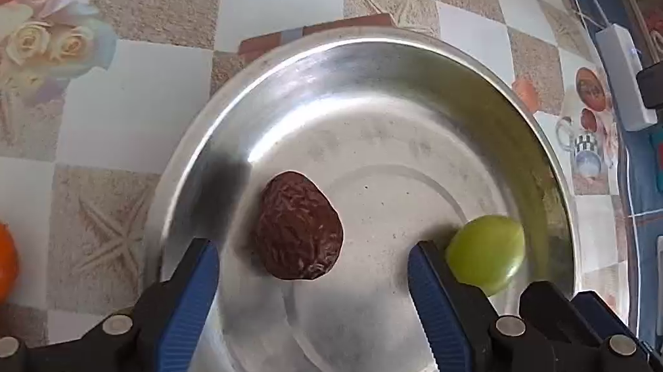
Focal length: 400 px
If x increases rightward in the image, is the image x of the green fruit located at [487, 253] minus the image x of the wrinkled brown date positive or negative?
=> Positive.
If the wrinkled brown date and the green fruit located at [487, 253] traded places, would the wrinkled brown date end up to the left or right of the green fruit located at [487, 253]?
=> Right.
